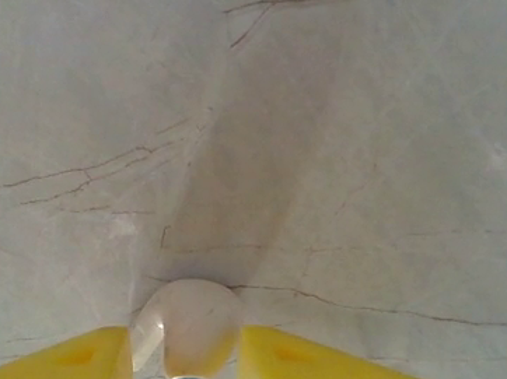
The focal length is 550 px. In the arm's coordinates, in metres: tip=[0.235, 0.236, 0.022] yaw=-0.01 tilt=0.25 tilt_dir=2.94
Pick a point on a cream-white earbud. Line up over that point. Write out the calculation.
Cream-white earbud: at (188, 316)
Going straight down, the gripper lands at: (188, 337)
Error right in the image ~ -0.001 m
Error up in the image ~ 0.002 m
Image right, in the arm's axes = (cos(yaw), sin(yaw)) = (cos(-0.01), sin(-0.01)) = (1.000, -0.010)
Image up, in the arm's axes = (-sin(yaw), cos(yaw)) = (0.010, 1.000)
Move = error right * image right + error up * image up = -0.001 * (1.000, -0.010) + 0.002 * (0.010, 1.000) = (-0.001, 0.002) m
Goal = tip + move = (0.235, 0.236) + (-0.001, 0.002) = (0.234, 0.238) m
Distance to move = sqrt((-0.001)**2 + 0.002**2) = 0.002 m
Already lined up (within 0.02 m)? 0.002 < 0.02, so yes
